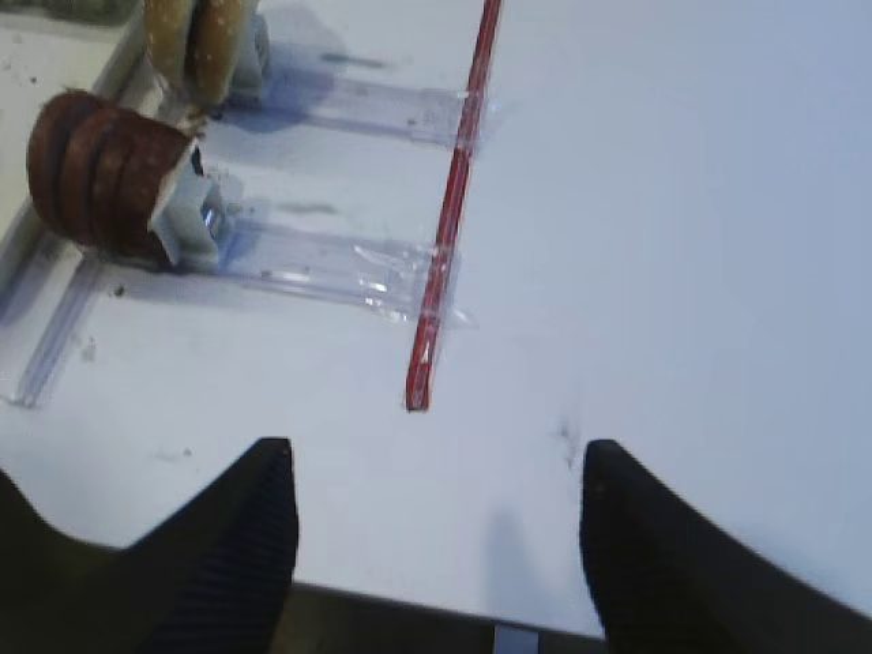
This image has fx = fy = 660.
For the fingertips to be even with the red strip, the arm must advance 6.8 in.
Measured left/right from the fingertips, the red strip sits 0.3 in to the left.
